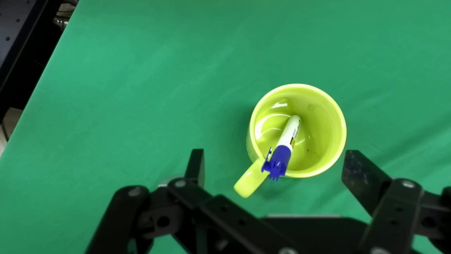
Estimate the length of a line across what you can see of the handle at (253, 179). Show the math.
True size ≈ 1.9 cm
Edge pixels: (245, 171), (260, 185)
Size in the image = sqrt((260 - 245)^2 + (185 - 171)^2) = 21 px
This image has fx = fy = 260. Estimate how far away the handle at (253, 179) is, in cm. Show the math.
Distance from the camera = focal length * true size / size in the image = 260 * 1.9 / 21 = 23.5 cm
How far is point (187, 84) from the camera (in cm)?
34.3
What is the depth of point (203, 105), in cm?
33.8
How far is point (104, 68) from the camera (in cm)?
34.8
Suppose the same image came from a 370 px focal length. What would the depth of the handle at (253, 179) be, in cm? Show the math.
Distance from the camera = focal length * true size / size in the image = 370 * 1.9 / 21 = 33.5 cm
